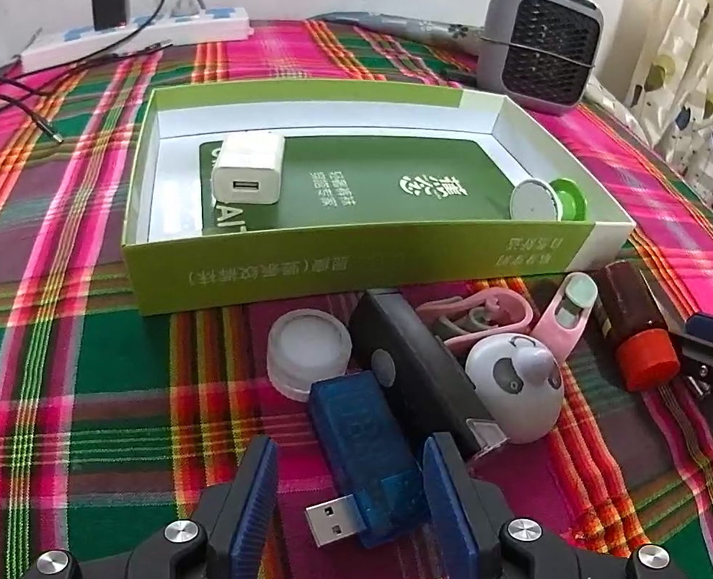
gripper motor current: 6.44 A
**Please compare the grey fan heater at pixel (541, 47) and the point at (381, 4) and say which is nearer to the camera.**
The grey fan heater at pixel (541, 47).

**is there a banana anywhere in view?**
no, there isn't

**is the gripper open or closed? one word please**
open

**Quick one: depth of the blue USB stick at pixel (364, 454)? Report lengths in centimeters. Roughly is fine.**
~12 cm.

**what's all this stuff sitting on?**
a colorful plaid cloth

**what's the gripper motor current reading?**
6.44 A

